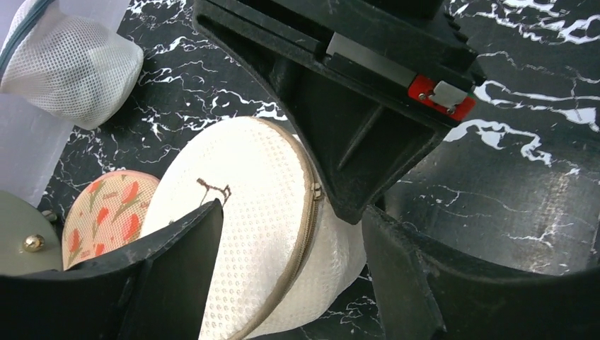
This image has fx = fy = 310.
With the gripper as reference, the bag near 69,64 sits to the left.
Along where the gripper points, the separation between its tips and the bag near 69,64 is 0.268 m.
The lateral shift required before the jaws line up with the tan zip near 301,251 is 0.005 m right.
